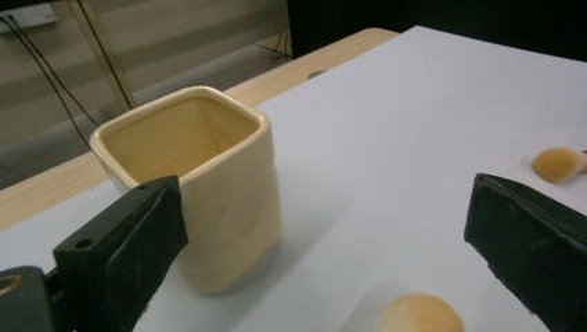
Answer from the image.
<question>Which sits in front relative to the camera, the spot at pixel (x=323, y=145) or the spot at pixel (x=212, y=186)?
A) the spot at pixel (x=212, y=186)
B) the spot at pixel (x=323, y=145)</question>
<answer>A</answer>
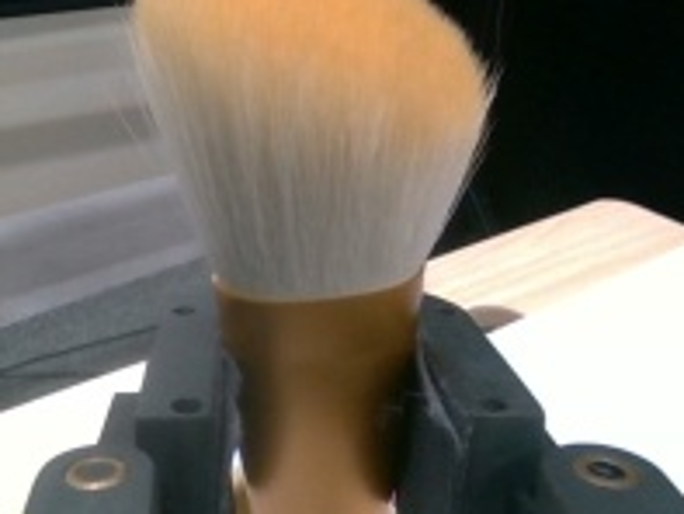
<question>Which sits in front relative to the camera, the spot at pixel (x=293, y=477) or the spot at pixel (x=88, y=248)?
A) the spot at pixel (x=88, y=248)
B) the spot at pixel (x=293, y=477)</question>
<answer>B</answer>
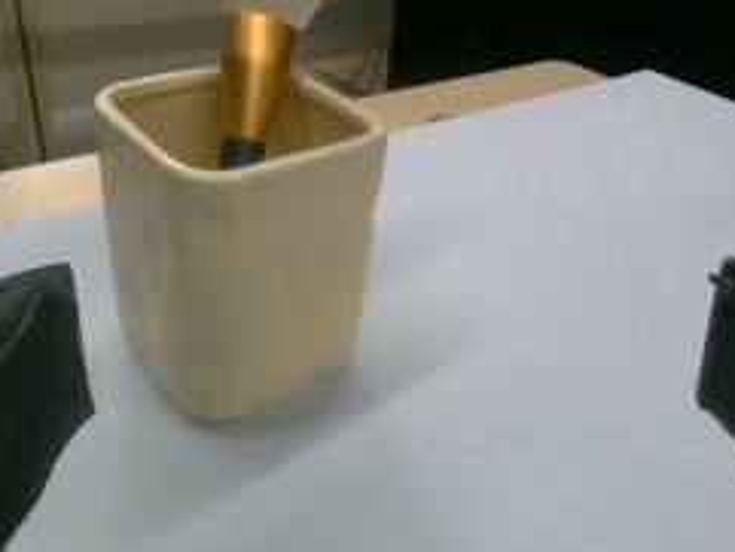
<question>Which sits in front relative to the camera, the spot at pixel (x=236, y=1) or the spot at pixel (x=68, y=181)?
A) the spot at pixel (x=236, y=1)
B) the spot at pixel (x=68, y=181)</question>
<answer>A</answer>
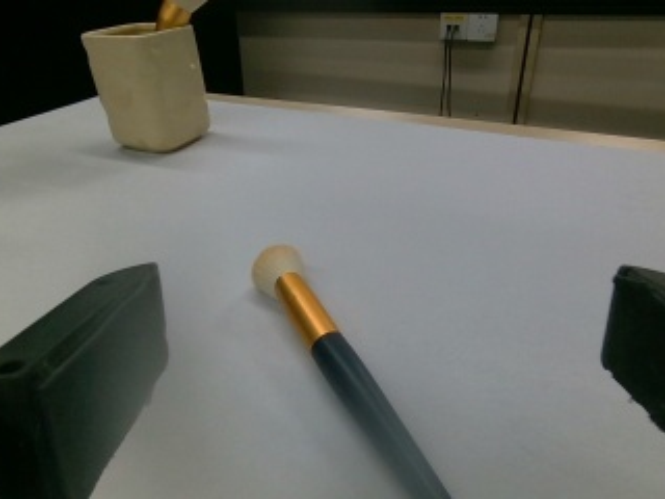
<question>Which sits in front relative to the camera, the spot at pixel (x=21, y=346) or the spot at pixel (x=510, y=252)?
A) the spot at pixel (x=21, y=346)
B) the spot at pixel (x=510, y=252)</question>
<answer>A</answer>
